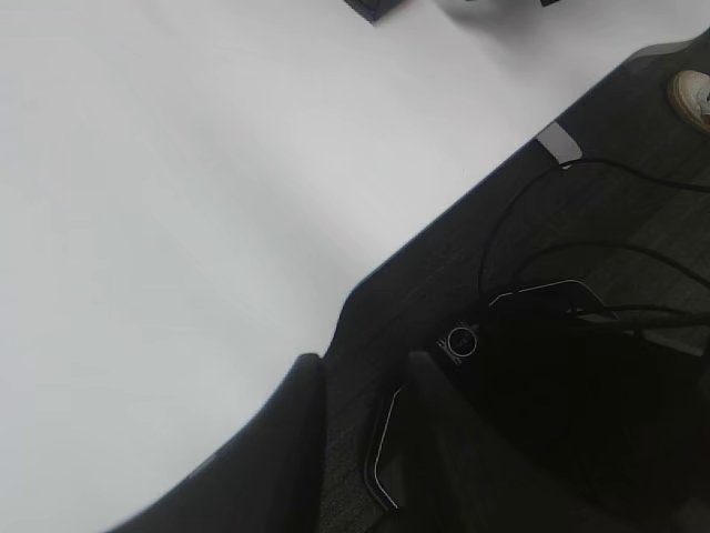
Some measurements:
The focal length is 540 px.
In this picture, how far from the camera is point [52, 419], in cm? 38.2 cm
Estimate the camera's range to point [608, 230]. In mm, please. 1194 mm
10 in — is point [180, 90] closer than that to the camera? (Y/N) N
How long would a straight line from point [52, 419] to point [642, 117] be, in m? 1.304 m
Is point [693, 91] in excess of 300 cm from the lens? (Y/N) N
